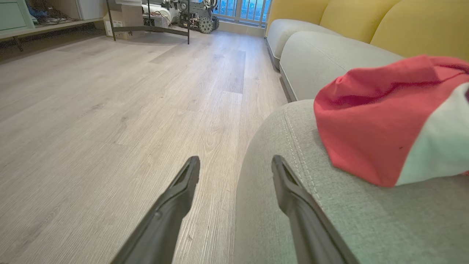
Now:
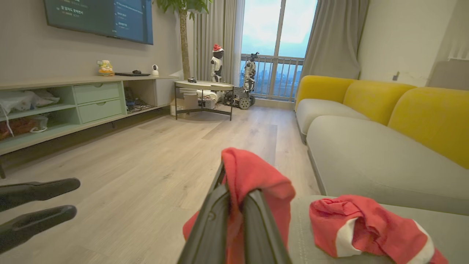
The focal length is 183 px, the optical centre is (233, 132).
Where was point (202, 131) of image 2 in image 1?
[149, 54]
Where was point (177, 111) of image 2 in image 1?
[114, 29]
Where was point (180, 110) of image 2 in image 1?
[119, 28]
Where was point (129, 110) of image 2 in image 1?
[38, 24]
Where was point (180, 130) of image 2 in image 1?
[120, 52]
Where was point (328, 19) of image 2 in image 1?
out of view
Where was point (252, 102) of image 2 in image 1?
[215, 25]
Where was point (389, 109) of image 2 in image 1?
[371, 26]
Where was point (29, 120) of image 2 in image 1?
out of view
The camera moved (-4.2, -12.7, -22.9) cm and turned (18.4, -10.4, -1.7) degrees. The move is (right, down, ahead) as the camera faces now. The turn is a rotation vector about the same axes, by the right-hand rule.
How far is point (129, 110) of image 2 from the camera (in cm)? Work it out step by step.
Match in image 1: (38, 24)
Lens distortion: too large to triangulate
Depth by eye ≈ 184.0 cm
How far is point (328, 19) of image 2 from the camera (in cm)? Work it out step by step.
Match in image 1: out of view, so can't triangulate
Depth by eye ≈ 303.6 cm
